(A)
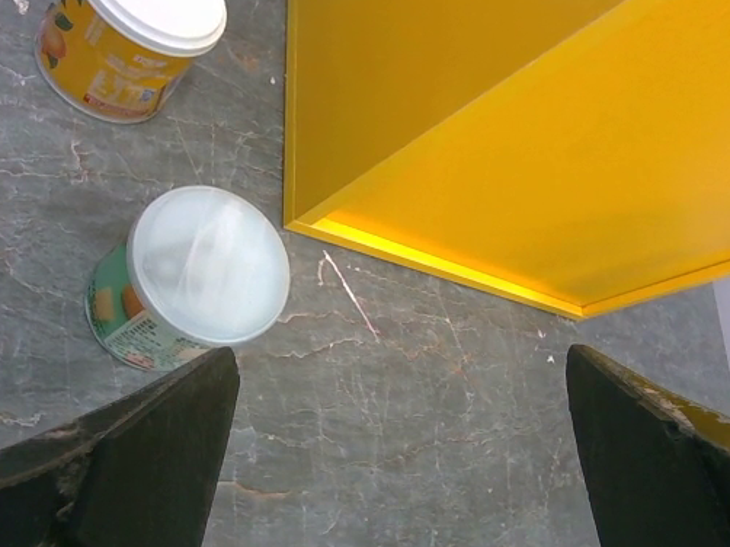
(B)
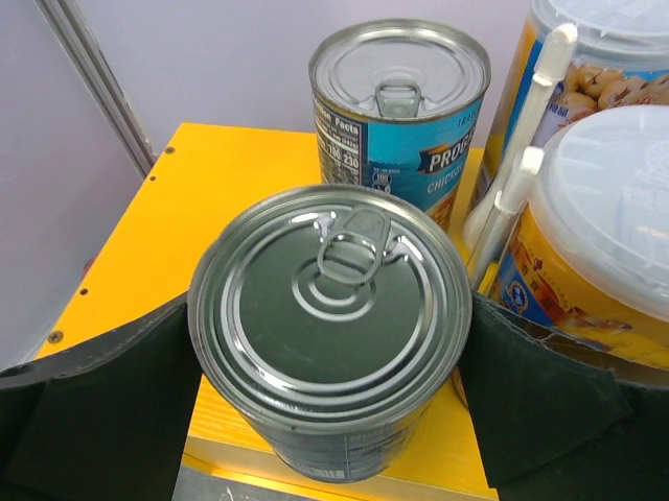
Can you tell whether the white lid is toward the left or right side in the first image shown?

Left.

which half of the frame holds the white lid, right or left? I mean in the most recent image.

Right.

